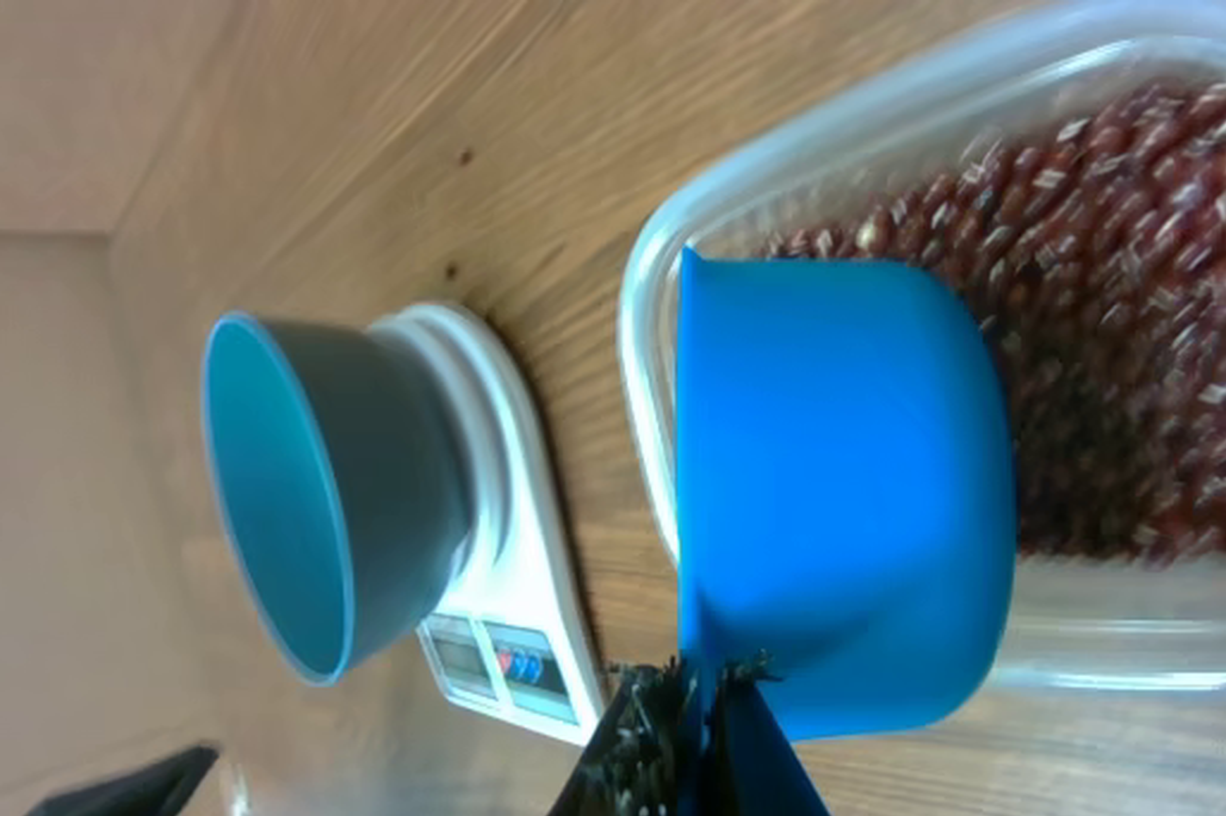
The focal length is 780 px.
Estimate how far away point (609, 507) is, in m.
0.339
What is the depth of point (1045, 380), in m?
0.160
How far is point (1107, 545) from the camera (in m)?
0.157
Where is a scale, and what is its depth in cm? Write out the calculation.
Location: (506, 631)
Edges: (428, 304), (524, 725)
Apparent size = √((524 − 428)² + (725 − 304)²) = 432 px
Real size ≈ 22.0 cm
Depth = focal length × real size ÷ apparent size = 780 × 22.0 ÷ 432 = 39.7 cm
